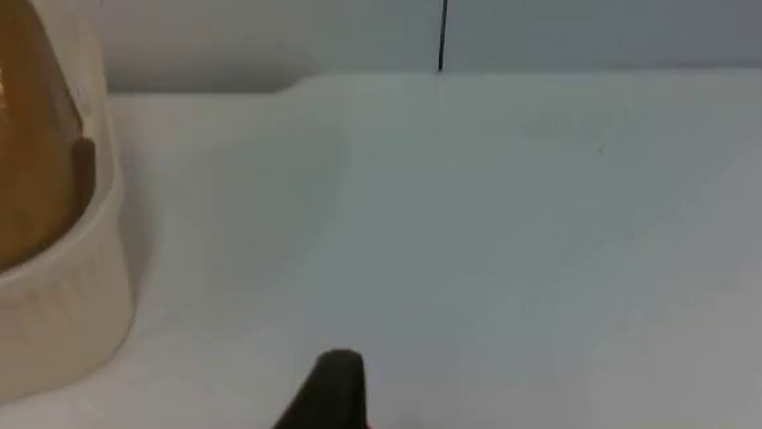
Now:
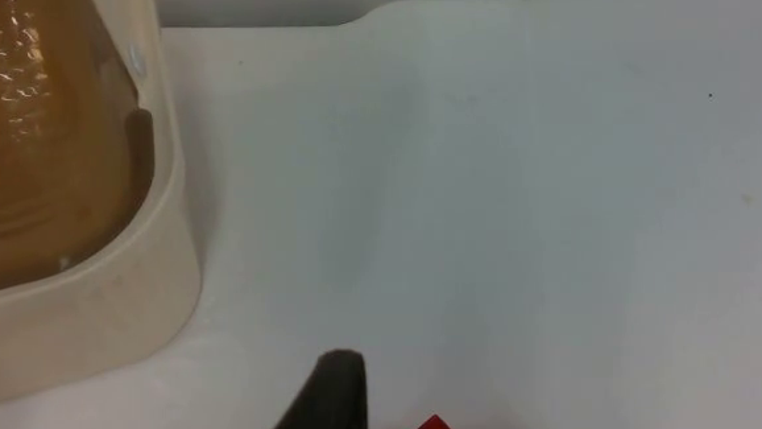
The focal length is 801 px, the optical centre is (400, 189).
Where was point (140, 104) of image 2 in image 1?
[84, 134]
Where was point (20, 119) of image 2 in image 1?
out of view
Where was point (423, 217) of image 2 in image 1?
[345, 255]
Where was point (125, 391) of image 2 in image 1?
[55, 412]
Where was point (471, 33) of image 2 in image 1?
[390, 101]
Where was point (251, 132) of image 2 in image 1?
[185, 183]
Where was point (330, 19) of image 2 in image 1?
[262, 90]
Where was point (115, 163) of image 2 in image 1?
[59, 177]
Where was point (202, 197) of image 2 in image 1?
[136, 239]
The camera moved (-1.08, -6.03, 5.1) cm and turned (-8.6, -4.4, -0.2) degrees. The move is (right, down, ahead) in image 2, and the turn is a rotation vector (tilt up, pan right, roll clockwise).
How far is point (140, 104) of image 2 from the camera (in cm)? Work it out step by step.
Same point in image 1: (84, 134)
Lens distortion: small
Without the rotation = (84, 134) rotated by (8.6, 4.4, 0.2) degrees = (148, 13)
Shift in y = 13 - 104 = -91 px
Pixels from centre = 13 - 189 = -176 px
Depth = (focal length × move down - pixels from centre × move ahead) / shift = (801 × (-6.03) - (-176) × 5.1) / (-91) = (-4830.03 - (-897.6)) / (-91) = -3932.43 / (-91) = 43.2 cm
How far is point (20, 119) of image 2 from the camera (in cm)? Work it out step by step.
Same point in image 1: out of view, so can't triangulate
Depth ≈ 36.0 cm
